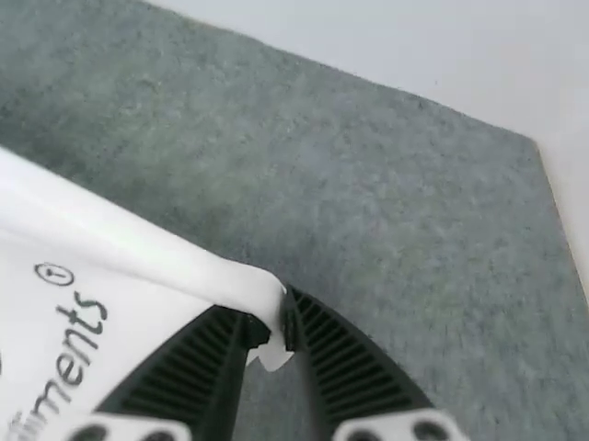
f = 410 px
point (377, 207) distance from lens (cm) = 38.6
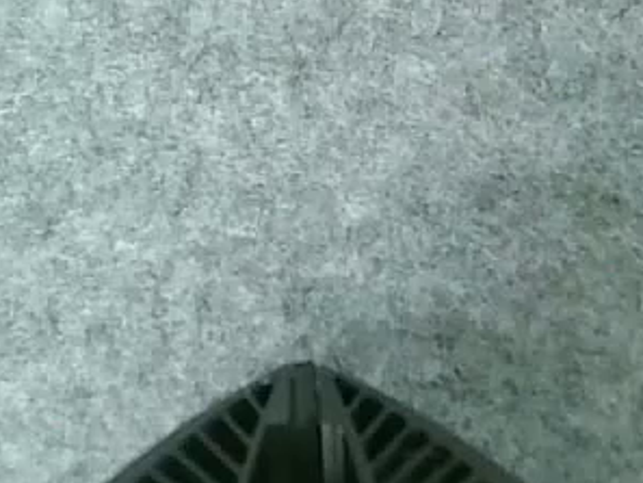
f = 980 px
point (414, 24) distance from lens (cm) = 17.6
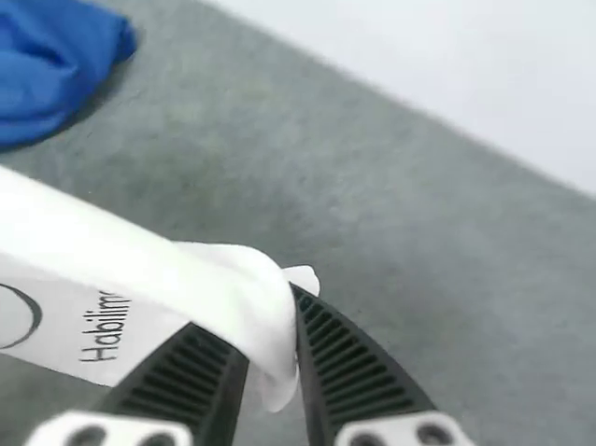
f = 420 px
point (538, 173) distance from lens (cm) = 50.3
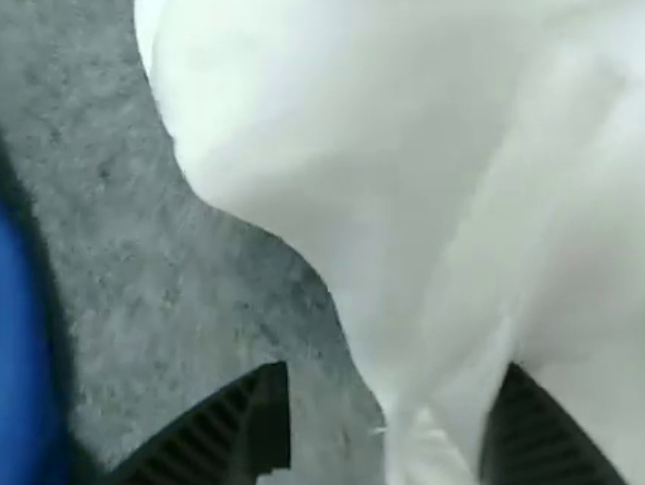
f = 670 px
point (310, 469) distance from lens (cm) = 15.9
